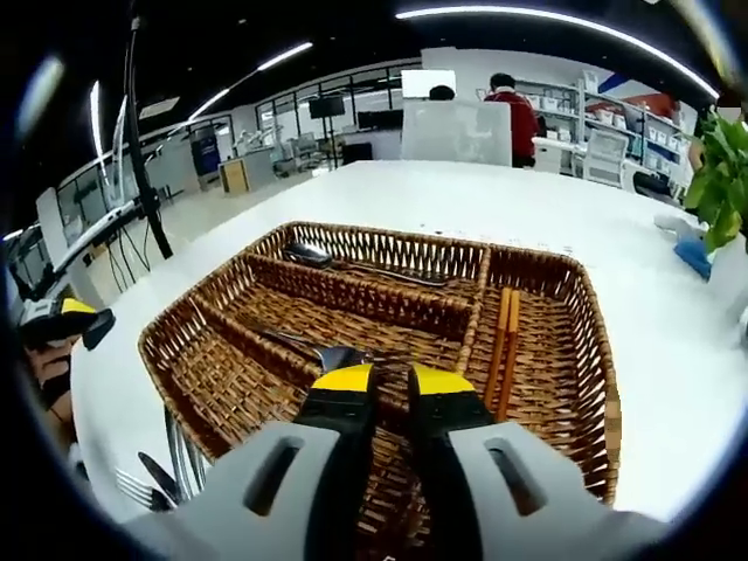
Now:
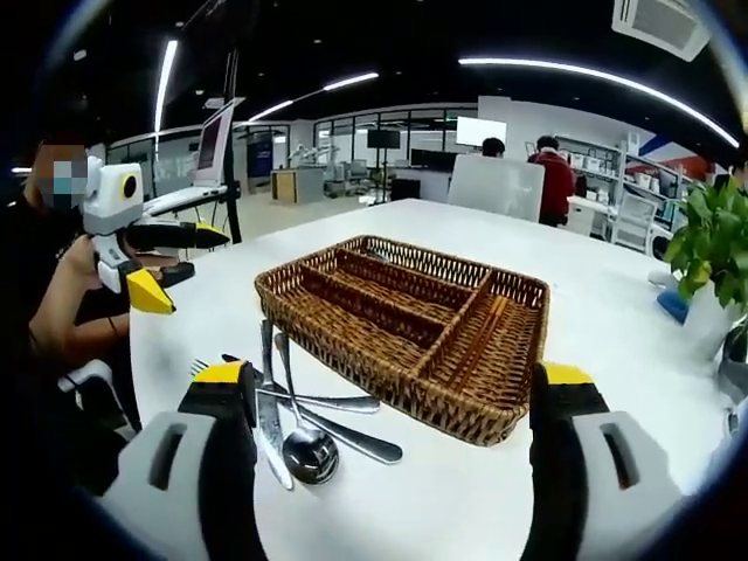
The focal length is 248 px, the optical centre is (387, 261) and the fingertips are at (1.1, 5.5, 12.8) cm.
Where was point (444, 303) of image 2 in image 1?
[420, 325]
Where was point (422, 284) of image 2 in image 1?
[377, 299]
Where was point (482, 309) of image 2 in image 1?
[485, 321]
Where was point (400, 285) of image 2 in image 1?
[343, 302]
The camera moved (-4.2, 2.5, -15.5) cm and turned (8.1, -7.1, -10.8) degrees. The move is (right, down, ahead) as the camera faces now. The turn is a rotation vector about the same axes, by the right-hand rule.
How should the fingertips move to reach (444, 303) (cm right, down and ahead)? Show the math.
In image 1: (420, 325)
Lens distortion: small
Without the rotation = (420, 325) rotated by (-8.1, 7.1, 10.8) degrees = (437, 374)
Disparity in y = 374 - 303 = 71 px
Pixels from centre = 374 - 261 = 113 px
Depth = (focal length * move down - pixels from centre * move ahead) / disparity = (248 * 2.5 - 113 * (-15.5)) / 71 = (620 - (-1751.5)) / 71 = 2371.5 / 71 = 33.4 cm
Right of the camera ≈ 8.0 cm
Down from the camera ≈ 5.8 cm
From the fingertips = (right, down, depth) - fingertips = (8.0, 5.8, 33.4) - (1.1, 5.5, 12.8) = (6.9, 0.3, 20.6) cm
If I closed now, would that point be between the fingertips? no
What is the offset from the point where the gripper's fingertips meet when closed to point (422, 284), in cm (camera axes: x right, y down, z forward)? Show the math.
In image 1: (377, 299)
Lens distortion: small
Without the rotation = (377, 299) rotated by (-8.1, 7.1, 10.8) degrees = (397, 336)
Disparity in y = 336 - 284 = 52 px
Pixels from centre = 336 - 261 = 75 px
Depth = (focal length * move down - pixels from centre * move ahead) / disparity = (248 * 2.5 - 75 * (-15.5)) / 52 = (620 - (-1162.5)) / 52 = 1782.5 / 52 = 34.3 cm
Right of the camera = (x - centre x) * depth / focal length = (422 - 387) * 34.3 / 248 = 4.8 cm
Down from the camera = (y - centre y) * depth / focal length = (284 - 261) * 34.3 / 248 = 3.2 cm
From the fingertips = (right, down, depth) - fingertips = (4.8, 3.2, 34.3) - (1.1, 5.5, 12.8) = (3.7, -2.3, 21.5) cm
If I closed now, would that point be between the fingertips? no
